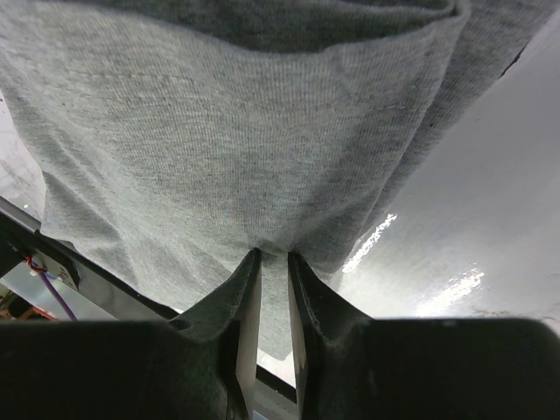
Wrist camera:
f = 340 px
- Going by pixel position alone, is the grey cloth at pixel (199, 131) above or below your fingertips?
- above
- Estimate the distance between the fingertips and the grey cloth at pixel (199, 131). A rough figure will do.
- 7 centimeters
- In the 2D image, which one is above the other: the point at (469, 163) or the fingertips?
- the point at (469, 163)
